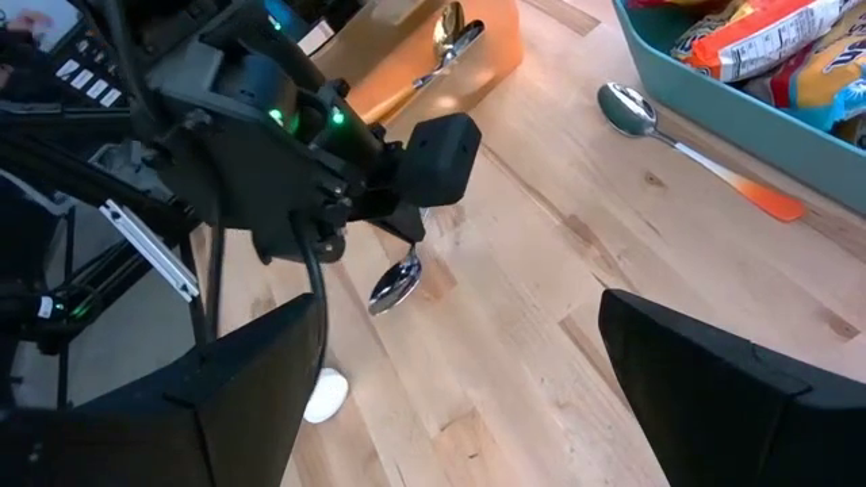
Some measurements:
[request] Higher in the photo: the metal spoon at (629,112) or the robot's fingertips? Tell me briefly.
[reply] In the photo, the metal spoon at (629,112) appears higher than the robot's fingertips.
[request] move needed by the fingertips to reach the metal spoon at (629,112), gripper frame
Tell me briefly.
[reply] To get to the metal spoon at (629,112): 148 mm right, 28 mm up and 270 mm forward.
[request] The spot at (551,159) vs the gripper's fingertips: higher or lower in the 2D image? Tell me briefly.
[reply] In the 2D image, the spot at (551,159) appears higher than the gripper's fingertips.
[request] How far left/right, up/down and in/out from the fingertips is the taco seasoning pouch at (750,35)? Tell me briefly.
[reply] 179 mm right, 79 mm up and 190 mm forward to get there.
